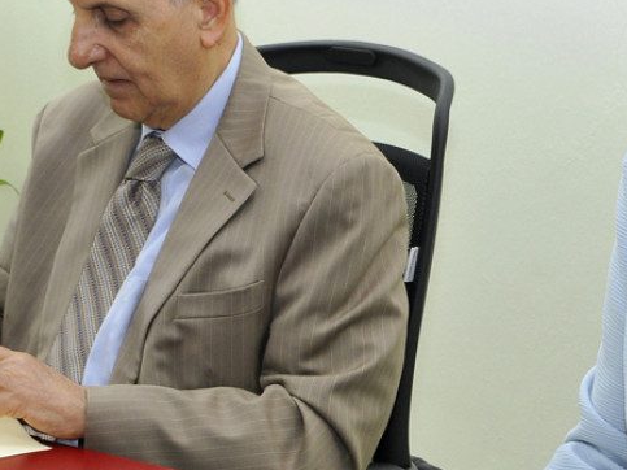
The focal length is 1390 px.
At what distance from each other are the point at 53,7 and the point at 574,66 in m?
1.66

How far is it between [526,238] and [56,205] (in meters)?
1.00

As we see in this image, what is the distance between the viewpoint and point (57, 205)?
2134mm

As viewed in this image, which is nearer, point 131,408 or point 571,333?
point 131,408

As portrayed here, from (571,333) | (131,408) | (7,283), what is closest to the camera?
(131,408)

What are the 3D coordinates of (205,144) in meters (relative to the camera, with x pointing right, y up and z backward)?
(-0.15, 0.13, -1.96)

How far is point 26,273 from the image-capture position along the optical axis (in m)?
2.12

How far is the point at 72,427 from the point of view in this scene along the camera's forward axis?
62.0 inches

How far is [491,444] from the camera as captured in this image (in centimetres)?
283

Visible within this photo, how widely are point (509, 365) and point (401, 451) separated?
101cm

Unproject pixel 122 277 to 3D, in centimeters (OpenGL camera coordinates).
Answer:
(-26, -6, -193)

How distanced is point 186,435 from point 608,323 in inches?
20.8

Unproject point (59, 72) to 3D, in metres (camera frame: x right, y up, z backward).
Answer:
(-0.68, 0.43, -3.76)

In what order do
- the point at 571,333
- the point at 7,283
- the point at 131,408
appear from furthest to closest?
the point at 571,333 > the point at 7,283 > the point at 131,408

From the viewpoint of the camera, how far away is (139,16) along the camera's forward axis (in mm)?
1929

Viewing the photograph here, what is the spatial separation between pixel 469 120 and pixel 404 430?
3.73ft

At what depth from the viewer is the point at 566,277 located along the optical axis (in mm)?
2654

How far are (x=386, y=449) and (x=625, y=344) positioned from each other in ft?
2.00

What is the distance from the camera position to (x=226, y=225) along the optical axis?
1805 mm

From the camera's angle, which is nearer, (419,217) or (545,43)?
(419,217)

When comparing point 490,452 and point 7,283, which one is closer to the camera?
point 7,283

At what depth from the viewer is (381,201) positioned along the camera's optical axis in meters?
1.78

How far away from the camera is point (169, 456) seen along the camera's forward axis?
1.58 m
